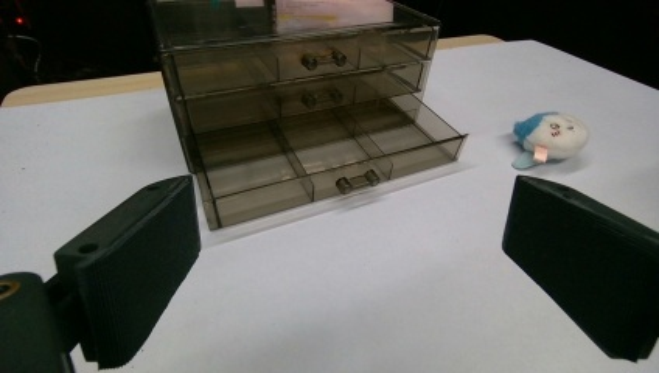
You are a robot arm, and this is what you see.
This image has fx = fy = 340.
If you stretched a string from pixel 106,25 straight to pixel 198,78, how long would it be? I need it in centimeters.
approx. 169 cm
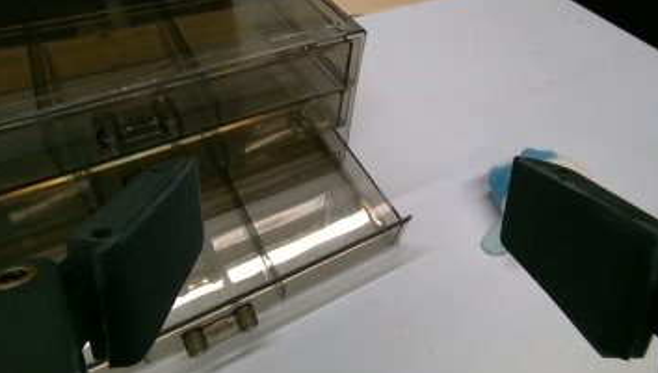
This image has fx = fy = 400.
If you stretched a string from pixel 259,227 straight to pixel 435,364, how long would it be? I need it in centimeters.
approx. 12 cm
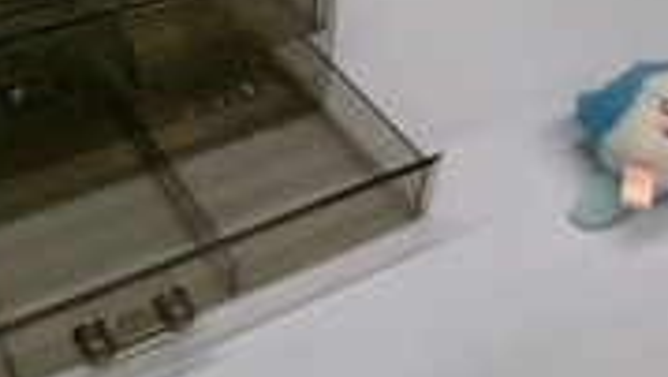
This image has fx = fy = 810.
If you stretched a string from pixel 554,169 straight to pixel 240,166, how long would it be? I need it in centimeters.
approx. 12 cm
